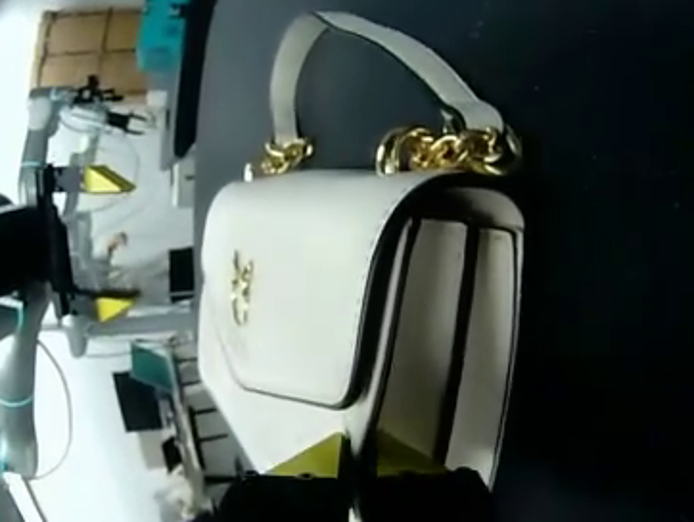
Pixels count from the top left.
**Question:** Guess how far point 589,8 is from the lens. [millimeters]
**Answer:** 78 mm

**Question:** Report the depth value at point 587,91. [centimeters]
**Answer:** 8.4 cm

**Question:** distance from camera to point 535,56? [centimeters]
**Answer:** 9.6 cm

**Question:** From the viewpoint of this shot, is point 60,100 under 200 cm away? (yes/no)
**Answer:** Yes

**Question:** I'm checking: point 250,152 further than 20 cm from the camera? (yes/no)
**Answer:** Yes

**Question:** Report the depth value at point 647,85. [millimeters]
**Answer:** 68 mm

